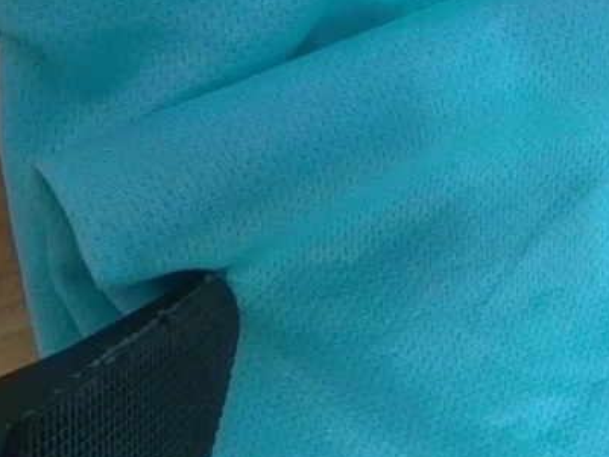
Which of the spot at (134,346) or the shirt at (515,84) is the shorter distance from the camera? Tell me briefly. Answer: the spot at (134,346)
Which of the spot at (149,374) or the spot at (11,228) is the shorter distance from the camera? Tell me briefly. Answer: the spot at (149,374)
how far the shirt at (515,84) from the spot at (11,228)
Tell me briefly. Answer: approx 7.6 cm
